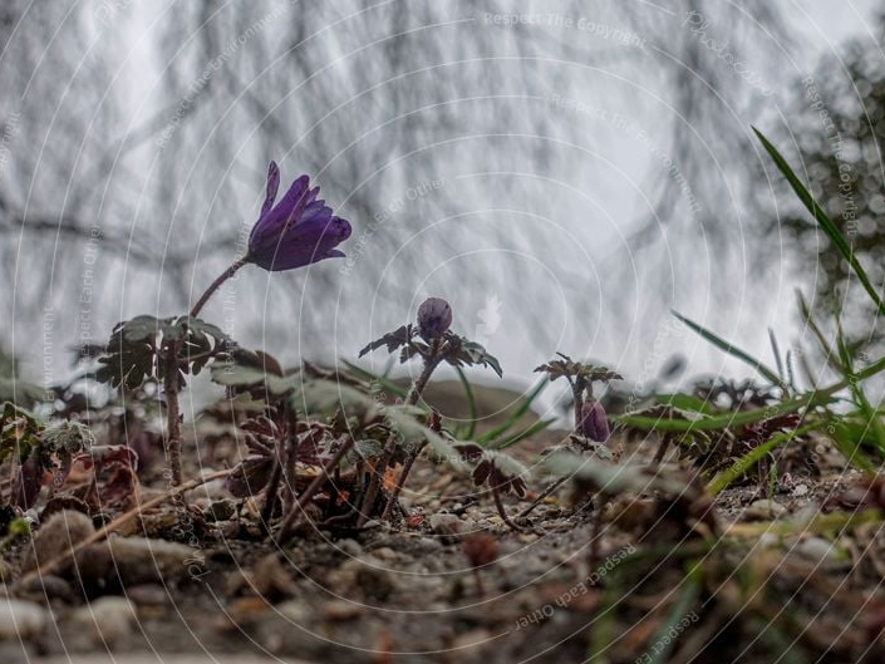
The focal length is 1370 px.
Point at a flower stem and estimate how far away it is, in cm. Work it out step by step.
Location: (394, 441)
Endpoints: (362, 524), (439, 338)
Apparent size = sqrt((439 - 362)**2 + (524 - 338)**2) = 201 px
Actual size ~ 5.5 cm
Distance = focal length * actual size / apparent size = 1370 * 5.5 / 201 = 37.5 cm
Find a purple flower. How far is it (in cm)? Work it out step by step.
Location: (295, 227)
Endpoints: (249, 246), (332, 212)
Apparent size = sqrt((332 - 249)**2 + (246 - 212)**2) = 90 px
Actual size ~ 2.4 cm
Distance = focal length * actual size / apparent size = 1370 * 2.4 / 90 = 36.5 cm
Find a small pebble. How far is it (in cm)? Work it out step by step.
Location: (138, 561)
Endpoints: (78, 562), (203, 559)
Apparent size = sqrt((203 - 78)**2 + (562 - 559)**2) = 125 px
Actual size ~ 3.0 cm
Distance = focal length * actual size / apparent size = 1370 * 3.0 / 125 = 32.9 cm
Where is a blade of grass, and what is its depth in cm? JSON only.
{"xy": [762, 412], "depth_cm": 35.6}
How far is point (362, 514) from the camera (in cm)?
37.1
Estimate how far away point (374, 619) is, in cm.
31.1
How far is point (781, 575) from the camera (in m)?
0.31
